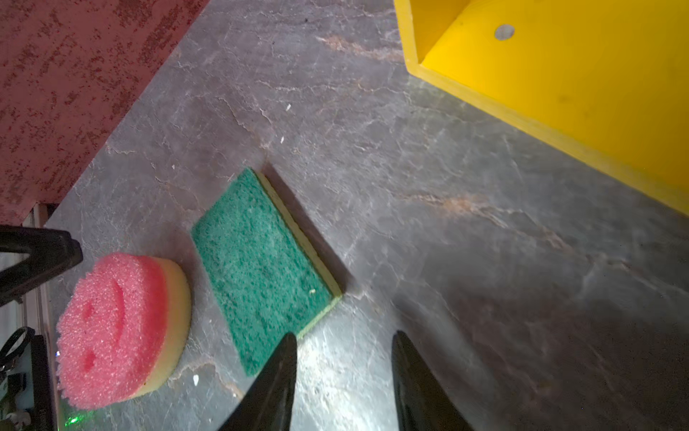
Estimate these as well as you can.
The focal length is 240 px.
Do we move right or left to line up with the green sponge @ column 261, row 268?
left
Would the green sponge @ column 261, row 268 remain out ahead of the end effector after it moves 0.093 metres forward?
nope
